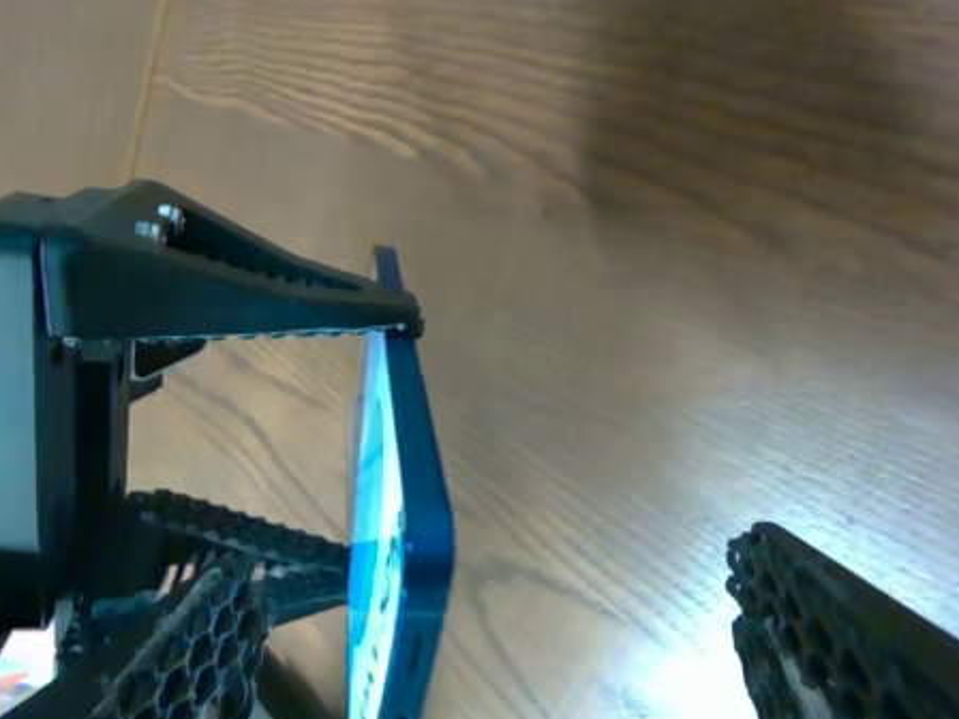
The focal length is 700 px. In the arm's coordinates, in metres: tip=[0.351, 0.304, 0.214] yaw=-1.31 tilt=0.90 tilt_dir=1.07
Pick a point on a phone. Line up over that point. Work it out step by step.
Phone: at (403, 516)
Where the gripper would land: (875, 506)
Gap right in the picture ≈ -0.013 m
Gap up in the picture ≈ 0.011 m
Picture right, in the arm's axes = (cos(yaw), sin(yaw)) = (cos(-1.31), sin(-1.31)) = (0.258, -0.966)
Picture up, in the arm's axes = (-sin(yaw), cos(yaw)) = (0.966, 0.258)
Move = gap right × picture right + gap up × picture up = -0.013 × (0.258, -0.966) + 0.011 × (0.966, 0.258) = (0.007, 0.015) m
New position = tip + move = (0.351, 0.304) + (0.007, 0.015) = (0.358, 0.319) m
Distance to move = √(0.007² + 0.015²) = 0.017 m
Already lined up (within 0.02 m)? 0.017 < 0.02, so yes
